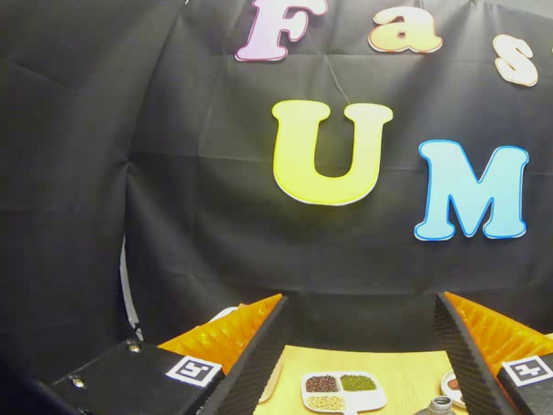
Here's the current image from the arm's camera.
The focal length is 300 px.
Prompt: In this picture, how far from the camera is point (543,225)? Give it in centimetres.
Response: 57.4cm

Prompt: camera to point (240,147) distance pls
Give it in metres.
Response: 0.780m

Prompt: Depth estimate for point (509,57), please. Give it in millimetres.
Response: 609mm

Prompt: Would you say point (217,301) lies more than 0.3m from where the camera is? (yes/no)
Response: yes

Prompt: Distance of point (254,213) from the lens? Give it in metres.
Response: 0.763m

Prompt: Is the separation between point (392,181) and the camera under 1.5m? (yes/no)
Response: yes

